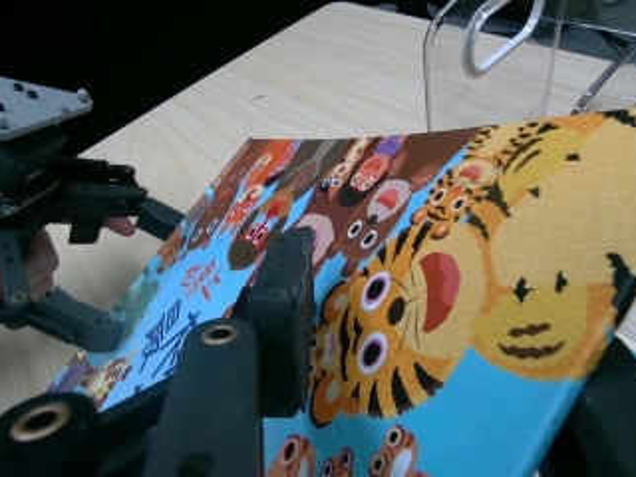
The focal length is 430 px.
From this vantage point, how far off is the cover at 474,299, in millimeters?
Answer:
roughly 73 millimeters
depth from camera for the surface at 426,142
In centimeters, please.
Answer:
roughly 12 centimeters
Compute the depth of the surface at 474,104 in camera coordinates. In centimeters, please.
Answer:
roughly 26 centimeters
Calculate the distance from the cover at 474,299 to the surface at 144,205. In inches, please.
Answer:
roughly 10 inches
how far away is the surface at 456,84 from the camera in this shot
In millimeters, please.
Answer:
roughly 240 millimeters
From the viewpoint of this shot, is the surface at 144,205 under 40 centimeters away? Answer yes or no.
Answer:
yes
